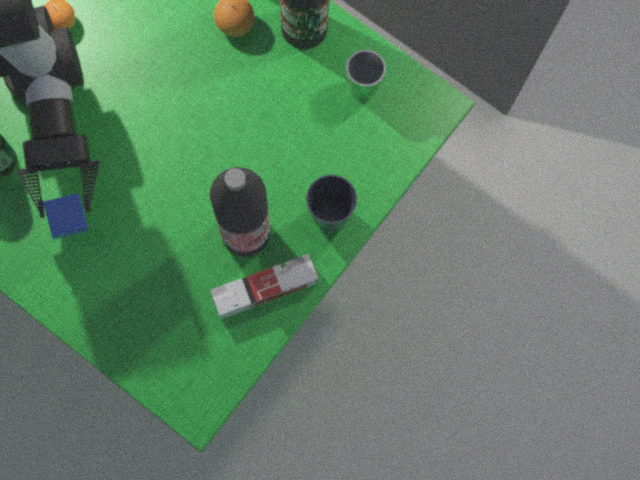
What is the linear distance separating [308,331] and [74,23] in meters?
0.983

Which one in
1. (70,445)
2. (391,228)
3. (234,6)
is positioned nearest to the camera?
(234,6)

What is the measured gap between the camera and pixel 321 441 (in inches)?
93.12

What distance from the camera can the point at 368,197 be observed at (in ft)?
5.733

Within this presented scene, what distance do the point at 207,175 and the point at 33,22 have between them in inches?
16.67

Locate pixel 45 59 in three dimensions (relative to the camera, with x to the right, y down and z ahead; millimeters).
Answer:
(-446, -293, 1576)

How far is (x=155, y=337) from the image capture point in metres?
1.675

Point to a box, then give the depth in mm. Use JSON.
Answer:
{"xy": [264, 286], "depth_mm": 1664}

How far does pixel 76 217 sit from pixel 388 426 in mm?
1079

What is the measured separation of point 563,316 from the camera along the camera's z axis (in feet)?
8.062

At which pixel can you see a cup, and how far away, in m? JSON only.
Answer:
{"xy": [365, 73], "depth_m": 1.791}

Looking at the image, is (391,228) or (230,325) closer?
(230,325)

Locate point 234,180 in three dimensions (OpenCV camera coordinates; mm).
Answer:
(-126, -87, 1424)

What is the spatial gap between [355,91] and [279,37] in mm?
193

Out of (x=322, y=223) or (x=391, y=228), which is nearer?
(x=322, y=223)

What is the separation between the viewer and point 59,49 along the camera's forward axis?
1.604 meters

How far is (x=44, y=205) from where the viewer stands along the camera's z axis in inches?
62.88

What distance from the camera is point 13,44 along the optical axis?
1470mm

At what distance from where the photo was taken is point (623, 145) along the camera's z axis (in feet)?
8.459
